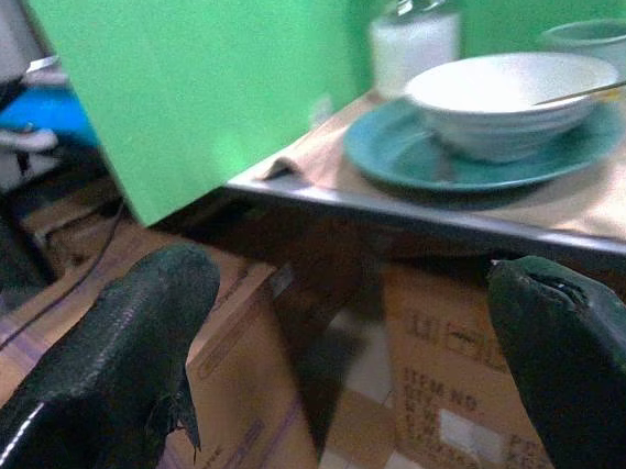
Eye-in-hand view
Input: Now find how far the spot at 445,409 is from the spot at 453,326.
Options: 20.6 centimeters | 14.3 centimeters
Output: 20.6 centimeters
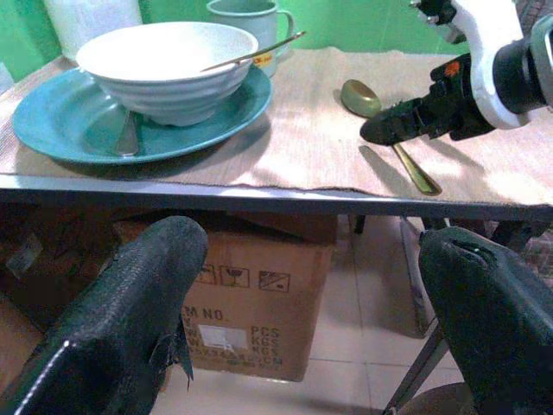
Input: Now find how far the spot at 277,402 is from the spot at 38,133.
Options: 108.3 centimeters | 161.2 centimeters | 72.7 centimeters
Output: 72.7 centimeters
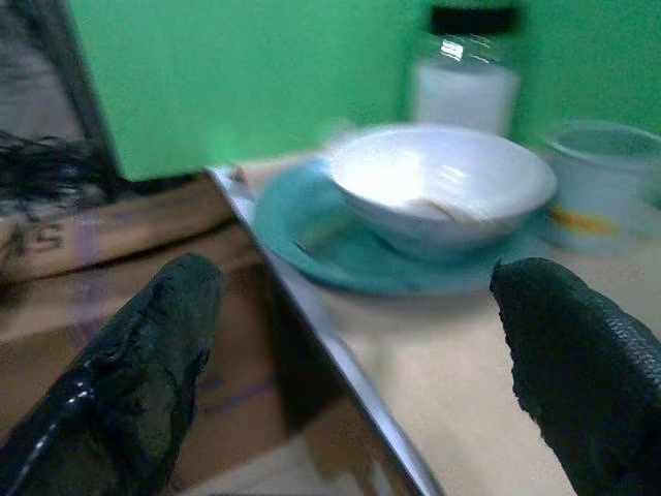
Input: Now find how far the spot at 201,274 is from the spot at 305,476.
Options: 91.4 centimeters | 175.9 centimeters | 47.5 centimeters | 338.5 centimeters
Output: 91.4 centimeters
